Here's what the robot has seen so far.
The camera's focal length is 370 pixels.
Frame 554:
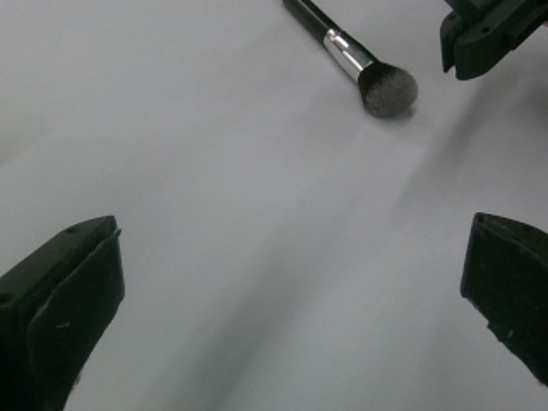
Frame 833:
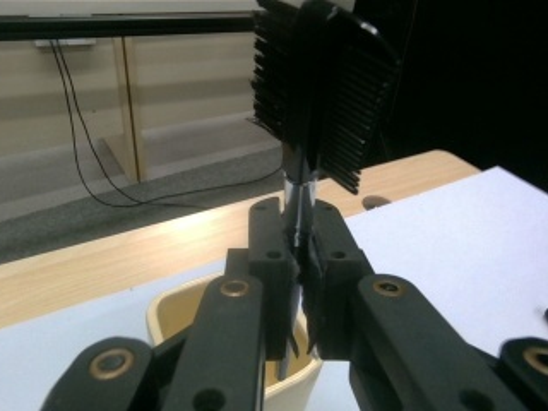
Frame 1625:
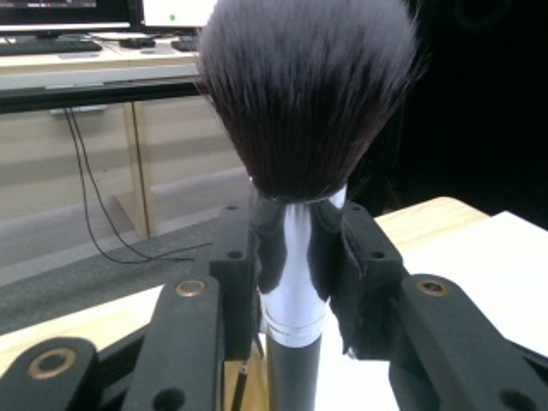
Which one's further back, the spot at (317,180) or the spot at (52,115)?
spot at (52,115)

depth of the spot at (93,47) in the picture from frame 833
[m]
1.147

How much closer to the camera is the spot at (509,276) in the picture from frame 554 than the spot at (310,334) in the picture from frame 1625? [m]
0.025

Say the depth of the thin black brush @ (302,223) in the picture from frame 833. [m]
0.088

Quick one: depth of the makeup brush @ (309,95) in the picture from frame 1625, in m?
0.068

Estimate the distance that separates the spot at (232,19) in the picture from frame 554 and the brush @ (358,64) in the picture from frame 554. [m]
0.118

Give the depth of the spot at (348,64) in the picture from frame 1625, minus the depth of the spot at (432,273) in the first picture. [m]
-0.125

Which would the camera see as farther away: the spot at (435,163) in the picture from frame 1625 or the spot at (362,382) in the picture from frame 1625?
spot at (435,163) in the picture from frame 1625

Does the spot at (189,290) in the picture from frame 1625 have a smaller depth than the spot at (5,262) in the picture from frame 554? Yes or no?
yes

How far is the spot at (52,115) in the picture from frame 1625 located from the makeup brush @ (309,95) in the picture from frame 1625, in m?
1.286

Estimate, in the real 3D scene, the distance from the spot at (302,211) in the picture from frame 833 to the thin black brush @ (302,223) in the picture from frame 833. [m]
0.003

